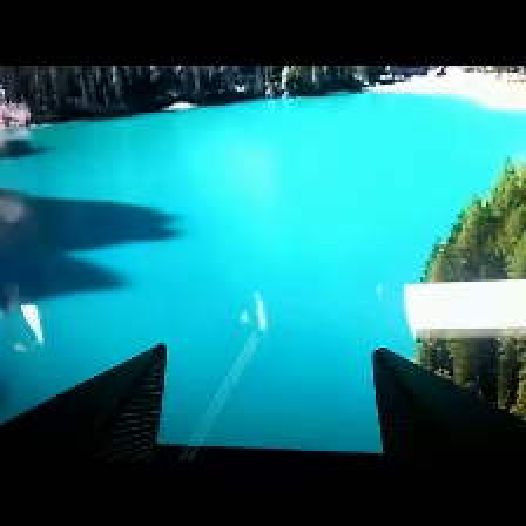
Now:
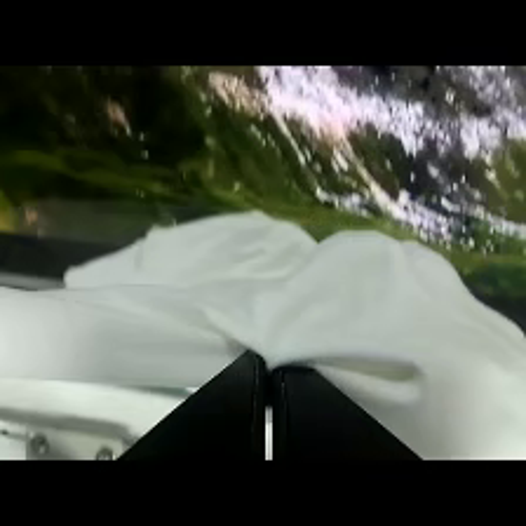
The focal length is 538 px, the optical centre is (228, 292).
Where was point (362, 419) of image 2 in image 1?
on the gripper
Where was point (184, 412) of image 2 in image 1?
on the gripper
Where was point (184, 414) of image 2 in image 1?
on the gripper
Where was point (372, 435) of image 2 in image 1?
on the gripper
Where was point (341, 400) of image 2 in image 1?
on the gripper
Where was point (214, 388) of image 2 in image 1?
on the gripper
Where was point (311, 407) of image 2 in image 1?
on the gripper
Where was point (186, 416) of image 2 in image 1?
on the gripper
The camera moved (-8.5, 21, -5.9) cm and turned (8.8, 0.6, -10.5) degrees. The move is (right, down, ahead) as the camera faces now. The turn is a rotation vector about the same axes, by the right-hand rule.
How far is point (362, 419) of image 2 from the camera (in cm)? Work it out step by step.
In image 1: it moves with the camera, so can't triangulate
Depth ≈ 12.0 cm
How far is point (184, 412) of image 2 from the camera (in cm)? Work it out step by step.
In image 1: it moves with the camera, so can't triangulate
Depth ≈ 12.4 cm
